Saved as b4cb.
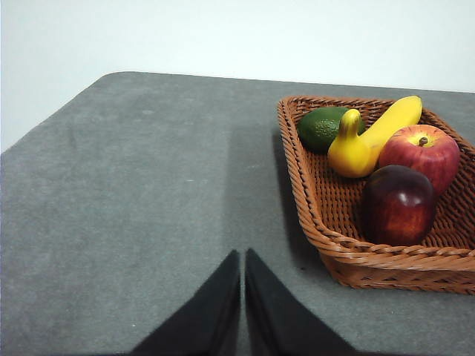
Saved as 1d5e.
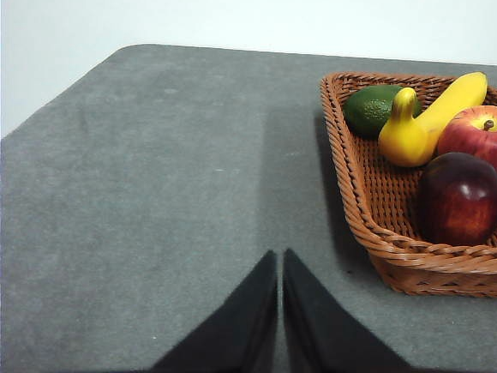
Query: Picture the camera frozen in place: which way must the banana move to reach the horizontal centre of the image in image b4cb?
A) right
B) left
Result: B
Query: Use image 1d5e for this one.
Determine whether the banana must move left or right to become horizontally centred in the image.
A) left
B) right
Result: A
